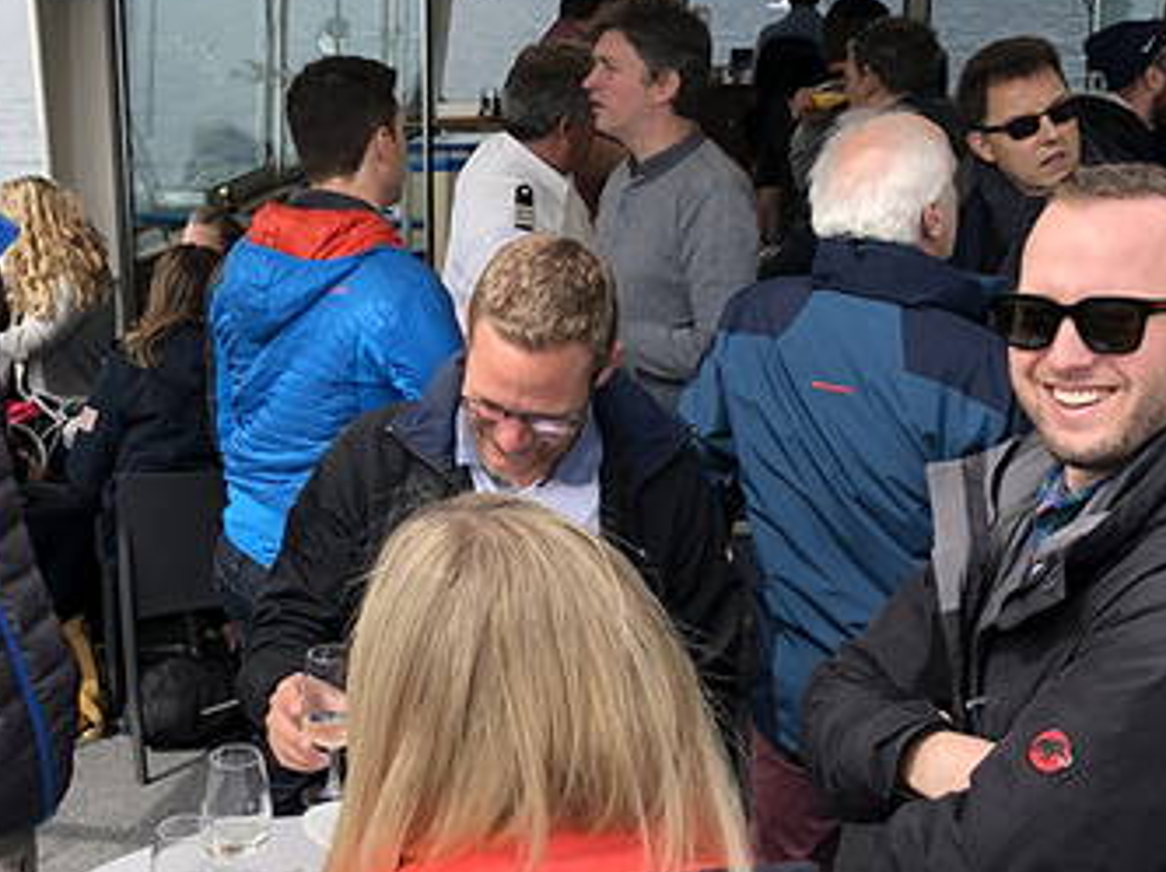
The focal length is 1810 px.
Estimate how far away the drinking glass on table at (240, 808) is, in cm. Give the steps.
Opposite edges: (228, 744), (242, 857)
True size: about 14.8 cm
Size in pixels = sqrt((242 - 228)^2 + (857 - 744)^2) = 114 px
Distance from the camera = focal length * true size / size in pixels = 1810 * 14.8 / 114 = 235.0 cm
